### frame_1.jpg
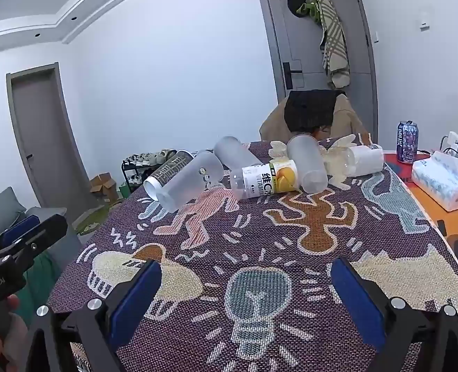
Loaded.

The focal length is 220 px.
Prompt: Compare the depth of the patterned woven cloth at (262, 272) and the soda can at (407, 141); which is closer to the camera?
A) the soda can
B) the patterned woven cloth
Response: B) the patterned woven cloth

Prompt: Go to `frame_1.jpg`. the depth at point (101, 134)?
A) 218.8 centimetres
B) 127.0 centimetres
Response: A) 218.8 centimetres

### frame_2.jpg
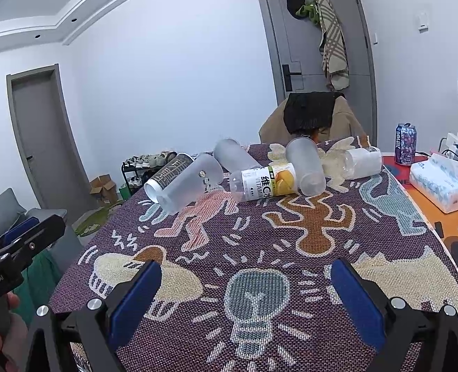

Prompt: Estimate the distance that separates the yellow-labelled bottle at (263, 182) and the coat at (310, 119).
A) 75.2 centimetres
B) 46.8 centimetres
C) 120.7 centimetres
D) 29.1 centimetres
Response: A) 75.2 centimetres

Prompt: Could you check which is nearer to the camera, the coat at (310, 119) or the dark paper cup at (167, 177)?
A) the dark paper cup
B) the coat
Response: A) the dark paper cup

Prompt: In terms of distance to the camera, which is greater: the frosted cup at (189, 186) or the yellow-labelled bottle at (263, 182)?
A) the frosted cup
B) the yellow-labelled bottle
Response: A) the frosted cup

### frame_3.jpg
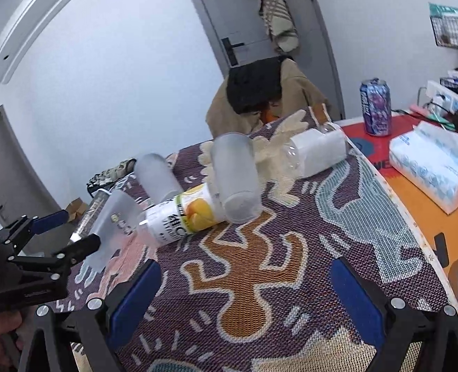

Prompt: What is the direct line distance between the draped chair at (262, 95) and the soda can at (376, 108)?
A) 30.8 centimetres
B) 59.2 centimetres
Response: B) 59.2 centimetres

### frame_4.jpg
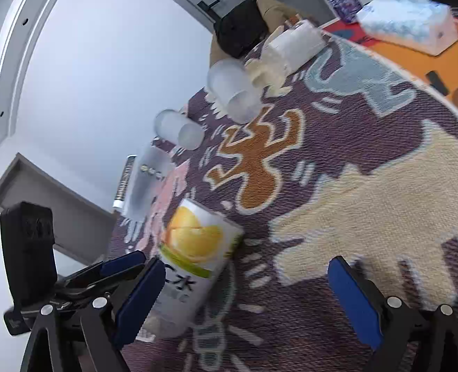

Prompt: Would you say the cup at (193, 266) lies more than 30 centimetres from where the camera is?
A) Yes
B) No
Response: B) No

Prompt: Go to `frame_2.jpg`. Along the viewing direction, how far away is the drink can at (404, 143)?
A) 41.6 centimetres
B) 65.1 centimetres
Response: A) 41.6 centimetres

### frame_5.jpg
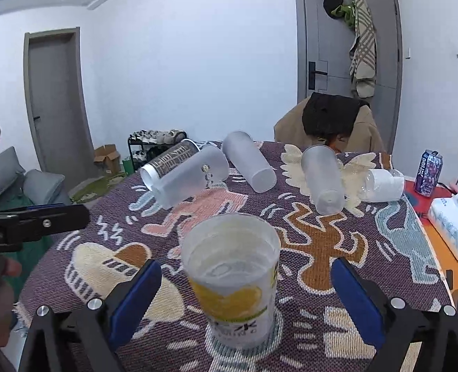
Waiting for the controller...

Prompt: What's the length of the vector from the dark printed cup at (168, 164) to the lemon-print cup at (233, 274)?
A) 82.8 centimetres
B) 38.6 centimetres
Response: B) 38.6 centimetres

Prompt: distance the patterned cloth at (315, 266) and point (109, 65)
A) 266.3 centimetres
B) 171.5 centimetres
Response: A) 266.3 centimetres

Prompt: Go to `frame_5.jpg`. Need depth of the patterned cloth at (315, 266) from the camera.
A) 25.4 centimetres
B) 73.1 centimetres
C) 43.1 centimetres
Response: A) 25.4 centimetres

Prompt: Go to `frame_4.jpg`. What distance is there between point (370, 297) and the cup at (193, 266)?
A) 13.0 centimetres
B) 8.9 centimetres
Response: A) 13.0 centimetres

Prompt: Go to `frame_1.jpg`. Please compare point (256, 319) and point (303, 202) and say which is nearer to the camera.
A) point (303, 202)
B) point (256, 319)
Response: B) point (256, 319)

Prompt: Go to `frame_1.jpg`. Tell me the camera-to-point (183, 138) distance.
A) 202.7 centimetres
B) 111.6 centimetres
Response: A) 202.7 centimetres

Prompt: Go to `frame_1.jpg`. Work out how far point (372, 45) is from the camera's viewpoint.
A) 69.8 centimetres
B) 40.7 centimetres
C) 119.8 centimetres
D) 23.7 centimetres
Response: C) 119.8 centimetres

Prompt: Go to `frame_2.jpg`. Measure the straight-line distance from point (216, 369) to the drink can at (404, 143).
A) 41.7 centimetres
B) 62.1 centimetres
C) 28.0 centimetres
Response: B) 62.1 centimetres

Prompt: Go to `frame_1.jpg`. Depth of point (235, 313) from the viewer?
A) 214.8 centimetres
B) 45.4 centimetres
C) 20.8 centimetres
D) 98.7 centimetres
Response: C) 20.8 centimetres

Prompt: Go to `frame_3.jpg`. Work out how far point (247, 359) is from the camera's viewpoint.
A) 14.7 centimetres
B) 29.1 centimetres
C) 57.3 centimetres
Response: A) 14.7 centimetres

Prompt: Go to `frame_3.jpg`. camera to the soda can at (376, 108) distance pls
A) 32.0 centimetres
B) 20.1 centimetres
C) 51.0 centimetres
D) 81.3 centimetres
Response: A) 32.0 centimetres

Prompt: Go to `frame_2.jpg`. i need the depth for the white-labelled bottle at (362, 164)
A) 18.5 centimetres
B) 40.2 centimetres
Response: B) 40.2 centimetres

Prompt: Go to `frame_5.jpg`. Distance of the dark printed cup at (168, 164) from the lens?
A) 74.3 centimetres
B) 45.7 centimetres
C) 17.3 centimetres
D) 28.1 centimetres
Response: B) 45.7 centimetres

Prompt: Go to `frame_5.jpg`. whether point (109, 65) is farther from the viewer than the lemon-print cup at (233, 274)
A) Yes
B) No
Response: A) Yes

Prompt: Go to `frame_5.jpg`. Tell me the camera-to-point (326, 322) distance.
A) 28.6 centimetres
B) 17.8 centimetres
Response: B) 17.8 centimetres

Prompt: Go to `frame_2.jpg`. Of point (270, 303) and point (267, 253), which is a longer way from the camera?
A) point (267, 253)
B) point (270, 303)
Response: A) point (267, 253)

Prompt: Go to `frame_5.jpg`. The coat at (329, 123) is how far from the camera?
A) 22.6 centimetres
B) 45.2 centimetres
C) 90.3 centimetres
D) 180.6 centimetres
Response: C) 90.3 centimetres

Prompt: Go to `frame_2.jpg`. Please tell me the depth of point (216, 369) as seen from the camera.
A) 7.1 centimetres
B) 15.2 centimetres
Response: B) 15.2 centimetres

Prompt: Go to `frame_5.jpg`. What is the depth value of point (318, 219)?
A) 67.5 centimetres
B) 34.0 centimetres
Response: B) 34.0 centimetres

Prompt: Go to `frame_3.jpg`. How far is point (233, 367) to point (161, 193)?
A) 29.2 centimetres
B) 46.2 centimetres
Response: A) 29.2 centimetres

